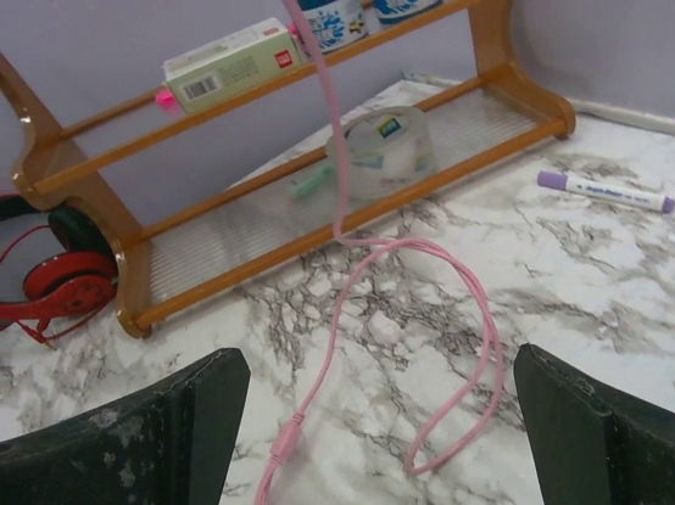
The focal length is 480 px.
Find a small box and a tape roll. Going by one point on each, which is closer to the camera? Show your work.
Small box: pixel (221, 69), depth ≈ 40.2 cm
Tape roll: pixel (385, 157), depth ≈ 47.1 cm
Depths: 40.2 < 47.1
Closer: small box
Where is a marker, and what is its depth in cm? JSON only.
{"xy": [556, 181], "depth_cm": 44.9}
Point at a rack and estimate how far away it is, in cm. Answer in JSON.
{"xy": [185, 258], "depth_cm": 54.6}
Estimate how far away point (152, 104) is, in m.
0.484
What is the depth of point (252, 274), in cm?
46.4
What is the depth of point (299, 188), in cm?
53.6
